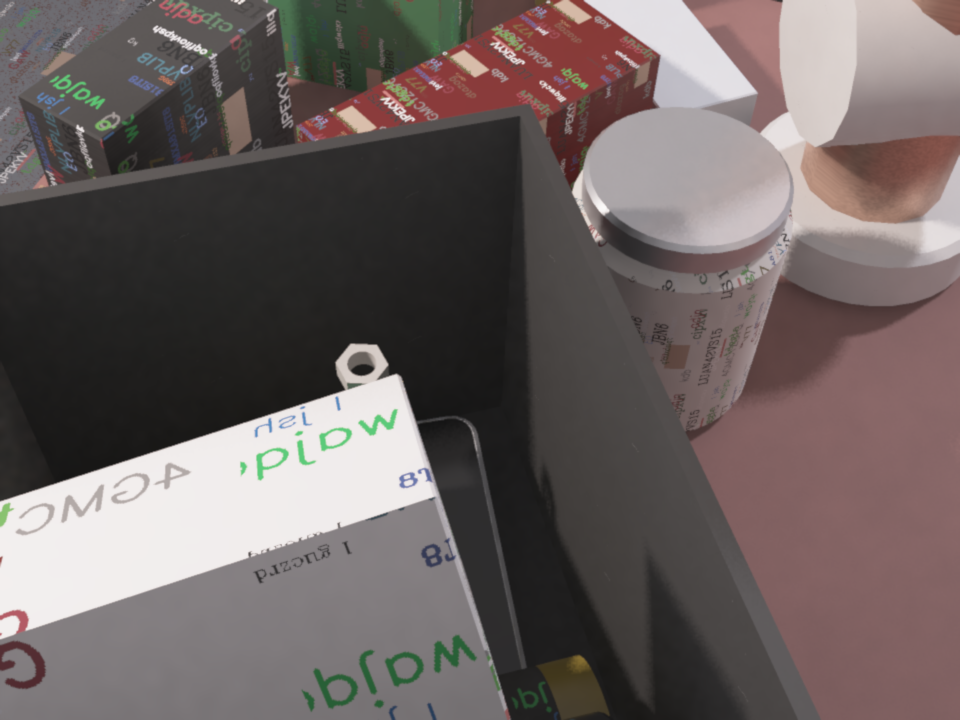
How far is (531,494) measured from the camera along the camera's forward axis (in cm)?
52.4

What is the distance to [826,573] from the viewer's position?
50.8 centimetres

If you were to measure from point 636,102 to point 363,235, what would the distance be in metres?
0.203

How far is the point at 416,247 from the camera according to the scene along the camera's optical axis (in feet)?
1.499

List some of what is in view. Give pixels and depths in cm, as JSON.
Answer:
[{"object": "jar", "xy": [691, 243], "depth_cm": 45.6}]

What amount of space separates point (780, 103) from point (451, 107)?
0.747 ft

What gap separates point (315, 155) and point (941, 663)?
30.8 centimetres

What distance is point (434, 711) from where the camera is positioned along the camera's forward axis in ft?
1.020

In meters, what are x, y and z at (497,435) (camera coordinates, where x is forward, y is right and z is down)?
(0.542, 0.008, 0.033)

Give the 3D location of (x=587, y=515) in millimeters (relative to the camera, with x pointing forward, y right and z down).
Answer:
(444, 38, 56)

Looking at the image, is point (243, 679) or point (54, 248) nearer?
point (243, 679)

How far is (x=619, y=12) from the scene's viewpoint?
2.193ft

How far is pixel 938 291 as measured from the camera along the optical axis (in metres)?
0.598

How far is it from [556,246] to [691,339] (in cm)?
10.3

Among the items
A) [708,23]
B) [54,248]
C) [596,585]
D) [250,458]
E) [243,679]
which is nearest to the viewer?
[243,679]

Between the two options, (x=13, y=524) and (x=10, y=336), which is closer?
(x=13, y=524)

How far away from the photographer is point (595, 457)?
0.417 m

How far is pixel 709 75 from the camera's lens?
0.638 metres
